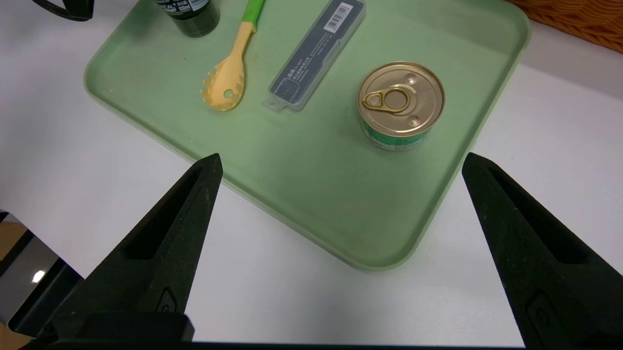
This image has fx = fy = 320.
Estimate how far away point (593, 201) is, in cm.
23.7
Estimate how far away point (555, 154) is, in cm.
25.1
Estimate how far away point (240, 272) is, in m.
0.26
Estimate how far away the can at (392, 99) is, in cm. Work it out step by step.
Real size ≈ 6.5 cm
Edges: (364, 79), (431, 128)
Size in pixels = √((431 − 364)² + (128 − 79)²) = 83 px
Distance from the camera = focal length × real size / size in pixels = 320 × 6.5 / 83 = 25.1 cm
